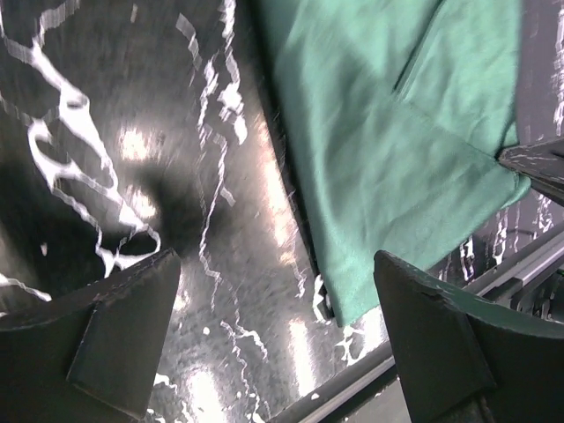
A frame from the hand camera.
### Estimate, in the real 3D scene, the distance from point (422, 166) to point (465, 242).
11.5 cm

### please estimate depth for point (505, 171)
28.7 cm

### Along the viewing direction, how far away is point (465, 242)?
31.4 cm

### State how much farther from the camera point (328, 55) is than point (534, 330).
12.1 cm

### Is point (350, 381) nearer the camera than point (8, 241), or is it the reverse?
point (8, 241)

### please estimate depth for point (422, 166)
24.4 cm

